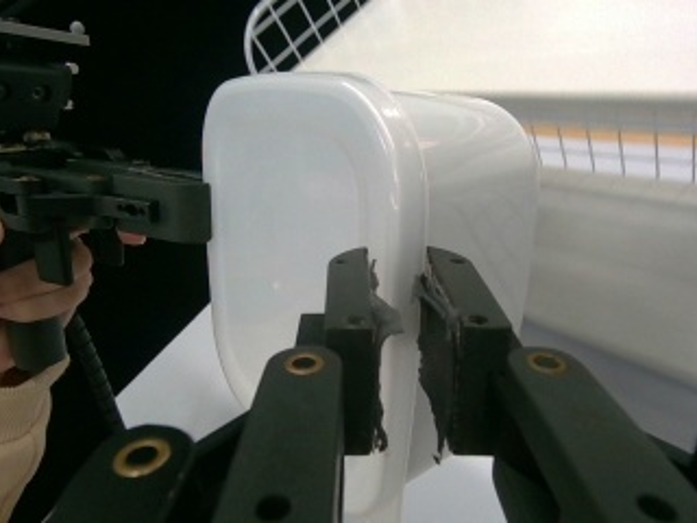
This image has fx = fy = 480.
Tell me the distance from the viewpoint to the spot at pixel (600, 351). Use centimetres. 32 cm
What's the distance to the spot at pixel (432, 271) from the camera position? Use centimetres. 10 cm
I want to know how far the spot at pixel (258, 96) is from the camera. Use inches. 6 in
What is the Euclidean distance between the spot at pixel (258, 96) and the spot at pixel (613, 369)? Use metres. 0.29 m
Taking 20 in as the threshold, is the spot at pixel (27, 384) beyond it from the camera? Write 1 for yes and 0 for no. 0
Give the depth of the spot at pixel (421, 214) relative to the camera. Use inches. 4 in
